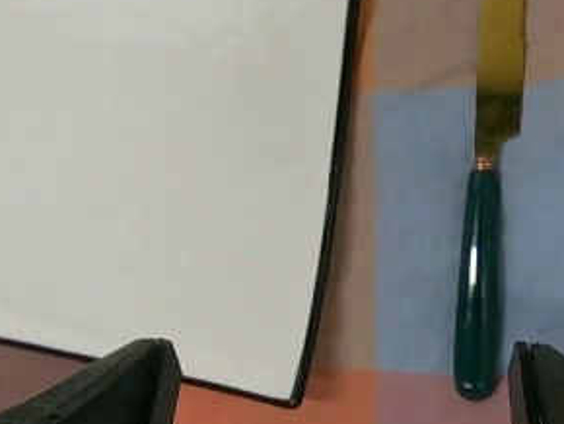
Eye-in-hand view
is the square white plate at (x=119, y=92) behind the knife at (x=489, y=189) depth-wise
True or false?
true
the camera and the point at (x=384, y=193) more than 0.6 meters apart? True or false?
false
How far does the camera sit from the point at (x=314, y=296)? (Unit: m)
0.283 meters or so.
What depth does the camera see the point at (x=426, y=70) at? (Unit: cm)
It's about 26.8 centimeters away.
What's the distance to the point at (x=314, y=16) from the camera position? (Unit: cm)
Roughly 28.5 centimeters from the viewpoint.
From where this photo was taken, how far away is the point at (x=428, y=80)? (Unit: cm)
About 26.8 centimeters.
